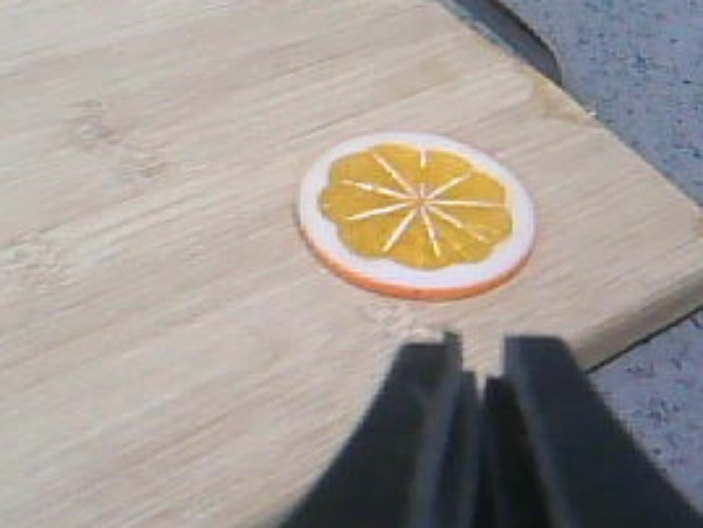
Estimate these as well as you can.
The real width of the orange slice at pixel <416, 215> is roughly 2.2in.
